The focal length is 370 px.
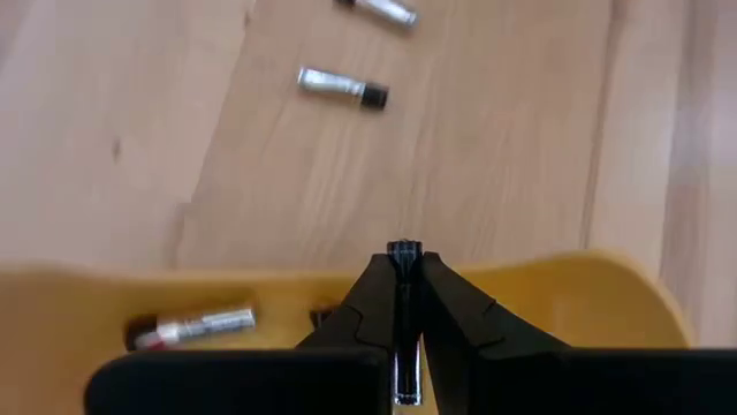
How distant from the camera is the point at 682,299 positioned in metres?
0.204

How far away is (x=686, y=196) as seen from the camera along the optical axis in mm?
213

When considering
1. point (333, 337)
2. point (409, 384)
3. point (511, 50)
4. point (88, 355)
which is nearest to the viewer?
point (333, 337)

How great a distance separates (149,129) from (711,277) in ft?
1.004

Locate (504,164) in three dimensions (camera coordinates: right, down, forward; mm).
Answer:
(71, -25, 197)

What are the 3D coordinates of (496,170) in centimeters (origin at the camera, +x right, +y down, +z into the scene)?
(6.6, -2.2, 19.6)

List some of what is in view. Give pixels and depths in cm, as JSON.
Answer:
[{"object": "battery", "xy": [401, 256], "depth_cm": 10.1}, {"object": "yellow tray", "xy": [599, 287], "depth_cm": 19.2}]

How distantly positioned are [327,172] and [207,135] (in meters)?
0.058

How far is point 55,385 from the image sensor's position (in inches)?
5.88

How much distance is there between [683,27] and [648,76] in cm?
4.5

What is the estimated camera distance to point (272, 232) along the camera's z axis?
174mm

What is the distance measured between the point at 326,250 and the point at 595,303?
14.1 cm

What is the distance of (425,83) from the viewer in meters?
0.196

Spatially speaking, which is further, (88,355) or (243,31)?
(243,31)

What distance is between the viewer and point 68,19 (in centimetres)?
17.1

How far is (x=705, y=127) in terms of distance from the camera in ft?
0.726

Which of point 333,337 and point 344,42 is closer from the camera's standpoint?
point 333,337

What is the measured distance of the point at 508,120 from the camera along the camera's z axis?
0.201 meters
